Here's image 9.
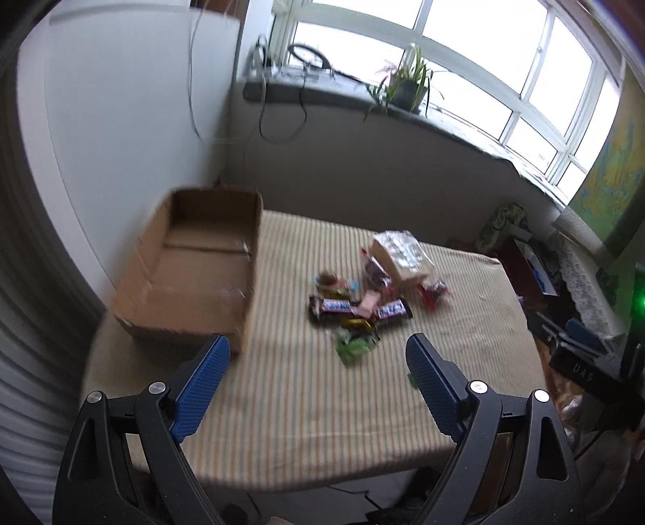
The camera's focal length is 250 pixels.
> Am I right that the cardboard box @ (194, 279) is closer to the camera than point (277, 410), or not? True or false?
false
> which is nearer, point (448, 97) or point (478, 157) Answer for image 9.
point (478, 157)
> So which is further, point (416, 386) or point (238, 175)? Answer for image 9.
point (238, 175)
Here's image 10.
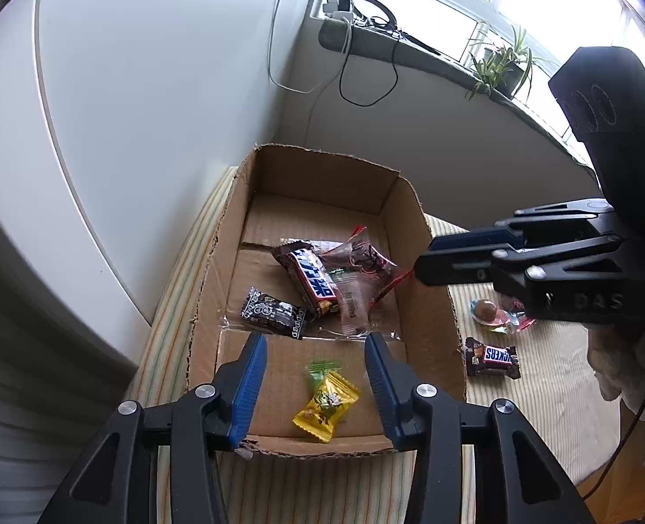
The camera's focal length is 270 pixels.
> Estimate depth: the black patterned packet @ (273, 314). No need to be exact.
around 8 inches
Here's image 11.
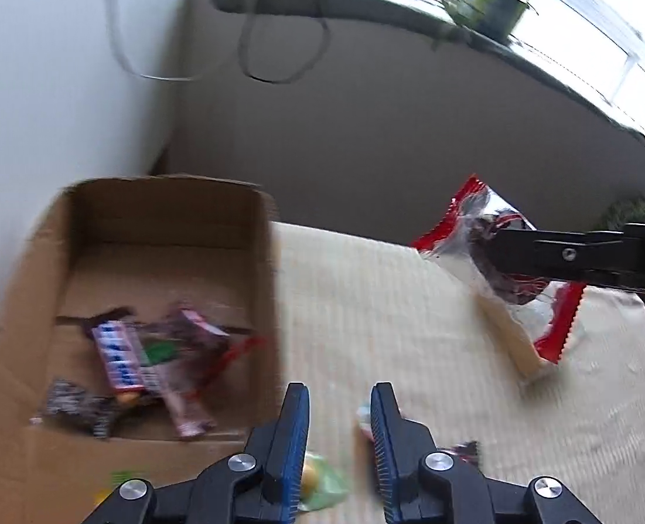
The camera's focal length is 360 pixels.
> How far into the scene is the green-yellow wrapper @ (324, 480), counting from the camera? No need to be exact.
around 8 inches
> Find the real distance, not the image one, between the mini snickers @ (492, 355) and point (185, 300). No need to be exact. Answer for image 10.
around 12 inches
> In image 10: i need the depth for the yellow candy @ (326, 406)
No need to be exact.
around 7 inches
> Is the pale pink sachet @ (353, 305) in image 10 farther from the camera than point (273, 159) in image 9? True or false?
false
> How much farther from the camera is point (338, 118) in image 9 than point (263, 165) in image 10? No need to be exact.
13 inches
